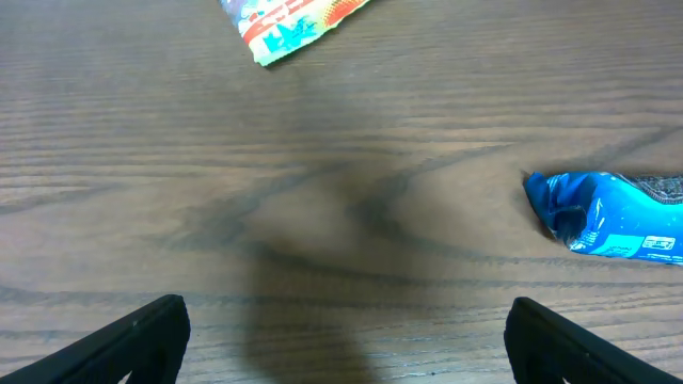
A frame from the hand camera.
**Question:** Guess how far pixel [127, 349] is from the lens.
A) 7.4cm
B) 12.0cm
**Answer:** A) 7.4cm

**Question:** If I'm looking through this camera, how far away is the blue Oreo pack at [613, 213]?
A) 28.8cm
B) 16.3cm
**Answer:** B) 16.3cm

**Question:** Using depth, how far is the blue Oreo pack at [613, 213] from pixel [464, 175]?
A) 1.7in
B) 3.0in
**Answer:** B) 3.0in

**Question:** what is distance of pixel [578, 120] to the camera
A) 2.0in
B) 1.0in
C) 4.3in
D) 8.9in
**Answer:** D) 8.9in

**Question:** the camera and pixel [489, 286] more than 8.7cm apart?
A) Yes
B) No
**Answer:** A) Yes

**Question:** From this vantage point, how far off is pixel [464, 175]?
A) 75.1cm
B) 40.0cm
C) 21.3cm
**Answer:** C) 21.3cm

